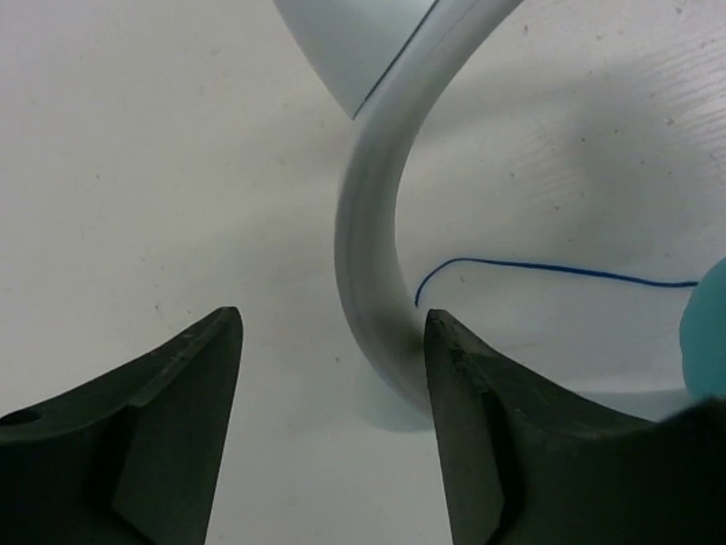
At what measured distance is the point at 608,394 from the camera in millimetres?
278

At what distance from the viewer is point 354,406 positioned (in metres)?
0.316

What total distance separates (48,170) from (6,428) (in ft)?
1.081

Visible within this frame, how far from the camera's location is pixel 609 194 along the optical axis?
262 mm

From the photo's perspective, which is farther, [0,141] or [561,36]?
[0,141]

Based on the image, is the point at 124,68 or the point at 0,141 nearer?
the point at 124,68

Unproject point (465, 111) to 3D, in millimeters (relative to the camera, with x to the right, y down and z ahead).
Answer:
(52, -83, 272)

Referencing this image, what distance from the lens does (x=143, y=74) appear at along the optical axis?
314 mm

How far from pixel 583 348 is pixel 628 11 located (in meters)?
0.164

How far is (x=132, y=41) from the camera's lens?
12.32 inches

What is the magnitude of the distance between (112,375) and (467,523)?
7.1cm

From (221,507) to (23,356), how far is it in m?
0.179

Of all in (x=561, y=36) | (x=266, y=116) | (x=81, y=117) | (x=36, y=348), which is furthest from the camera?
(x=36, y=348)

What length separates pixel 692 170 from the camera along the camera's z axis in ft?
0.824

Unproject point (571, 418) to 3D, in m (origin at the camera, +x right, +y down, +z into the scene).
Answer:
(0.028, 0.020, 0.072)

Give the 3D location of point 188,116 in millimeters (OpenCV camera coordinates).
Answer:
(-104, -93, 311)

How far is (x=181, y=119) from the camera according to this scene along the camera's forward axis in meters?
0.313

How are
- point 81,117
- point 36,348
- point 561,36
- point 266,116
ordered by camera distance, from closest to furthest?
point 561,36
point 266,116
point 81,117
point 36,348

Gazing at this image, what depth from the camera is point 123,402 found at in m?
0.083

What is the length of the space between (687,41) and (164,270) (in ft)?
1.008

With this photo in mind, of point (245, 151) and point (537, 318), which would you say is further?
point (245, 151)

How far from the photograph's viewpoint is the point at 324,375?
0.317 m

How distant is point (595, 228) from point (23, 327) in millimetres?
377
